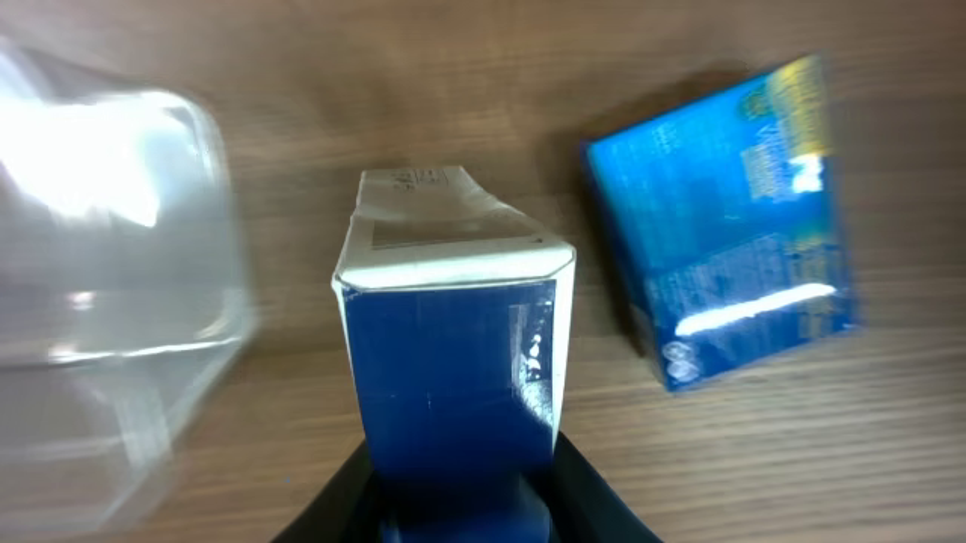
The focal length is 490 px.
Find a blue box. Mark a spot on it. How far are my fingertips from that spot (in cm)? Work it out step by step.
Where the fingertips would meet: pixel (477, 449), depth ~ 9.5 cm
Blue box: pixel (710, 175), depth ~ 18.5 cm
Forward = object depth - fingertip depth = 18.5 - 9.5 = 9.0 cm
Right of the fingertips ~ 8.8 cm
Down from the fingertips ~ -7.1 cm
Distance = sqrt(forward**2 + right**2 + down**2) = sqrt(9.0**2 + 8.8**2 + (-7.1)**2) = 14.5 cm
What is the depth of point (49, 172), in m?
0.21
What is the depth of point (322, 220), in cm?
21.7
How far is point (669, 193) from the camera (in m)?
0.19
